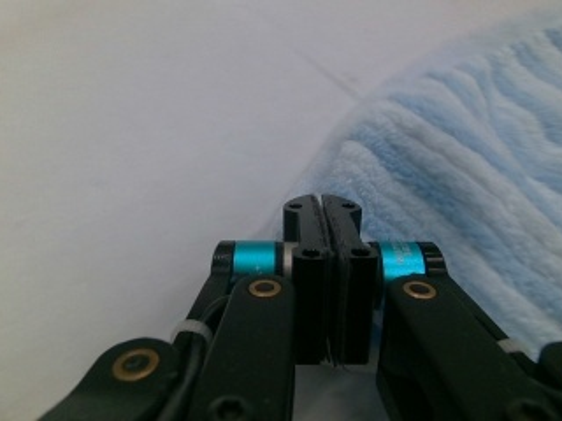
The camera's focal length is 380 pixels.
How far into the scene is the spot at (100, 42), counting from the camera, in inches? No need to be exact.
around 6 in

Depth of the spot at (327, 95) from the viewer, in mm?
around 147 mm

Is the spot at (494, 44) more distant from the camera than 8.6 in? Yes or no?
no

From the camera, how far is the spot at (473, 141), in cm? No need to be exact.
around 13 cm

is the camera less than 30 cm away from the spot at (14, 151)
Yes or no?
yes

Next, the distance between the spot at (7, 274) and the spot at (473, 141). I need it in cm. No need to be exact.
around 15 cm

